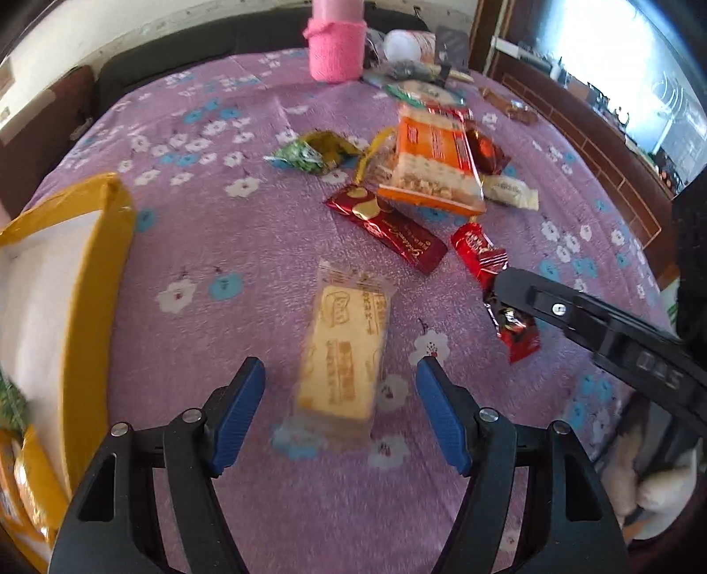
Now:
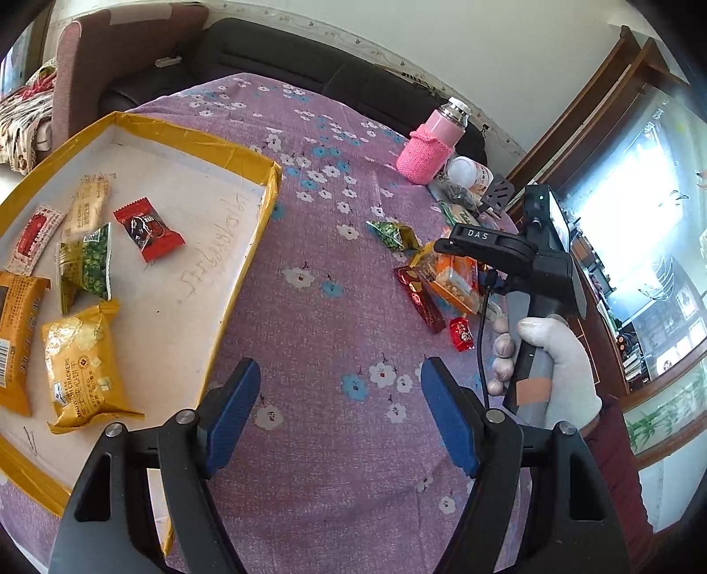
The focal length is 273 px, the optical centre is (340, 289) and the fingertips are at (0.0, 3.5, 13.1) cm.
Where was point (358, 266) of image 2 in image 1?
[264, 228]
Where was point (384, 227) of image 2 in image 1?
[289, 150]
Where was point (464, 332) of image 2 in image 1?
[480, 248]
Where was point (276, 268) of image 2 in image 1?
[149, 296]
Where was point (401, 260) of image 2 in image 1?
[338, 181]
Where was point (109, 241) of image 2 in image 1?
[5, 375]
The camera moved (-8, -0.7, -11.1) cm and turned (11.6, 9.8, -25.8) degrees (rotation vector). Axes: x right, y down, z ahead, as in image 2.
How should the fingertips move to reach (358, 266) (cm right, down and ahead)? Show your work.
Same point in image 1: (264, 228)
Lens distortion: small
Without the rotation = (264, 228) rotated by (-11.6, -9.8, 25.8) degrees = (239, 243)
Shift in x = 239 - 358 = -119 px
Pixels from centre = 239 - 340 = -101 px
Depth = (focal length * move right - pixels from centre * move ahead) / shift = (273 * (-8) - (-101) * (-11.1)) / (-119) = (-2184 - 1121.1) / (-119) = -3305.1 / (-119) = 27.8 cm
Right of the camera = (x - centre x) * depth / focal length = (358 - 340) * 27.8 / 273 = 1.8 cm
Down from the camera = (y - centre y) * depth / focal length = (266 - 289) * 27.8 / 273 = -2.3 cm
Offset = (right, down, depth) - fingertips = (1.8, -2.3, 27.8) - (0.0, 3.5, 13.1) = (1.8, -5.8, 14.7) cm
If I closed now, would that point be between the fingertips? no
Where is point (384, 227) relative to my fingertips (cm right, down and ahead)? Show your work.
Same point in image 1: (289, 150)
Lens distortion: significant, but it mostly cancels in the depth
Without the rotation = (289, 150) rotated by (-11.6, -9.8, 25.8) degrees = (298, 192)
Shift in x = 298 - 384 = -86 px
Pixels from centre = 298 - 340 = -42 px
Depth = (focal length * move right - pixels from centre * move ahead) / shift = (273 * (-8) - (-42) * (-11.1)) / (-86) = (-2184 - 466.2) / (-86) = -2650.2 / (-86) = 30.8 cm
Right of the camera ≈ 5.2 cm
Down from the camera ≈ -7.2 cm
Offset = (right, down, depth) - fingertips = (5.2, -7.2, 30.8) - (0.0, 3.5, 13.1) = (5.2, -10.7, 17.7) cm
If I closed now, would that point be between the fingertips? no
